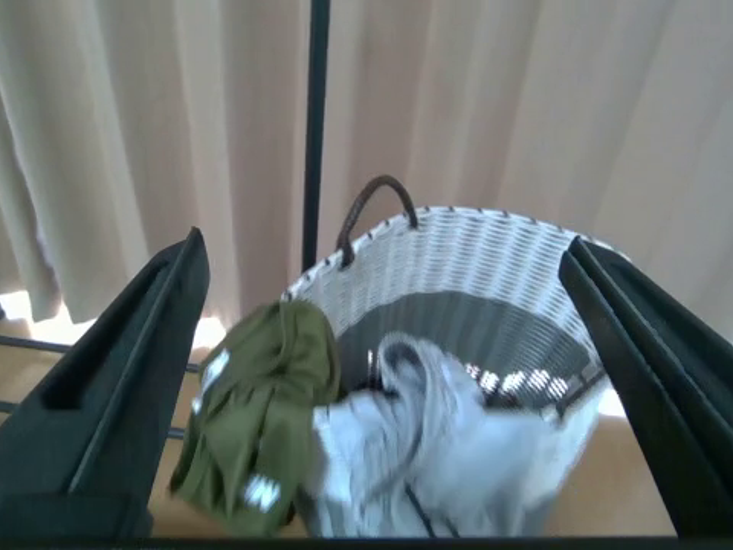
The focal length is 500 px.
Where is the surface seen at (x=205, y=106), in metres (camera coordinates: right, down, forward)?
(-0.254, -0.266, 0.781)

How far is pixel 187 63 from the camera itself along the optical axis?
738mm

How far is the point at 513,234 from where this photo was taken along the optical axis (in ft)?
2.449

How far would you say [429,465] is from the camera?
0.392m

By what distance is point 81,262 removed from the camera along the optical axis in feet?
3.181

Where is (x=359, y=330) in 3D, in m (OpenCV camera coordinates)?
(-0.010, 0.080, 0.711)

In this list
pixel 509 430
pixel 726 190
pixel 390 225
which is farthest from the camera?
pixel 726 190

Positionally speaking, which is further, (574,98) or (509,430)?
(574,98)

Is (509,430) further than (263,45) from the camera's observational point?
No

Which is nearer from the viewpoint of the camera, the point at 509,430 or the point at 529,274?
the point at 509,430

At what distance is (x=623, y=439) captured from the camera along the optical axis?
39.33 inches

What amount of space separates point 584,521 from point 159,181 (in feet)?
3.069

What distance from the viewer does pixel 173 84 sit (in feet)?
2.490

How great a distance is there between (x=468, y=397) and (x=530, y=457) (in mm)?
77

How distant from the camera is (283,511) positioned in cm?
41.9

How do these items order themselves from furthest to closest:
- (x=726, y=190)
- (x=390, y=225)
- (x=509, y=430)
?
1. (x=726, y=190)
2. (x=390, y=225)
3. (x=509, y=430)

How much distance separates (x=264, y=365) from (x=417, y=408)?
134 millimetres

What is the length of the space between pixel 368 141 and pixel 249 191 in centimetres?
23.4

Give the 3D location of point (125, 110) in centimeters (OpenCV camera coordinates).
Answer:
(-39.0, -26.6, 79.6)

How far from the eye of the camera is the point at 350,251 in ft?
2.046

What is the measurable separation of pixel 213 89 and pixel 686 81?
0.720 metres

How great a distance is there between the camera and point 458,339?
0.835 metres

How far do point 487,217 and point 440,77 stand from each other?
0.221m
